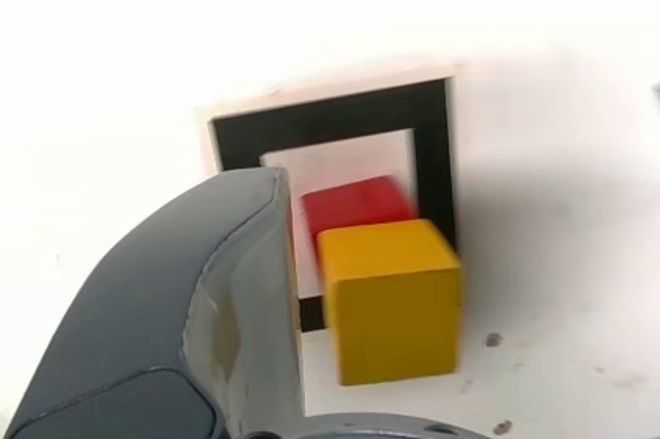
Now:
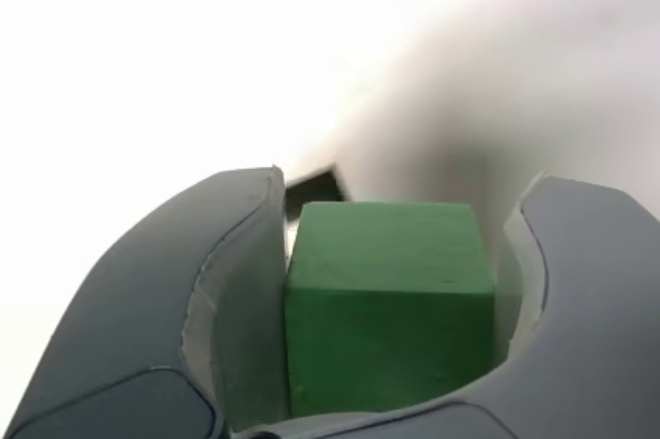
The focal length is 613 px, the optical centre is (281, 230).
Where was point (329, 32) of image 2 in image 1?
out of view
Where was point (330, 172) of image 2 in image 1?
[447, 81]
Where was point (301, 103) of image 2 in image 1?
out of view
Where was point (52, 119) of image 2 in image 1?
out of view
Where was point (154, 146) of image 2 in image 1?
out of view
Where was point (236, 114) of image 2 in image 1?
out of view
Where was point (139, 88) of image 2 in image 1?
out of view
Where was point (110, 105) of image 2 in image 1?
out of view
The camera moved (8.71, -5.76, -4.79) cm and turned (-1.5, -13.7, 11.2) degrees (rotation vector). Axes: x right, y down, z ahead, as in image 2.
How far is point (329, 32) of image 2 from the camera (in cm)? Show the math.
In image 1: out of view, so can't triangulate
Depth ~ 24.5 cm
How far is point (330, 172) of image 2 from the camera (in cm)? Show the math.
In image 1: (447, 81)
Lens distortion: small
Corrected for the turn = (447, 81) rotated by (1.5, 13.7, -11.2) degrees = (581, 1)
Shift in x = 581 - 330 = 251 px
Pixels from centre = 581 - 281 = 300 px
Depth = (focal length * move right - pixels from centre * move ahead) / shift = (613 * 8.71 - 300 * (-4.79)) / 251 = (5339.23 - (-1437)) / 251 = 6776.23 / 251 = 27.0 cm
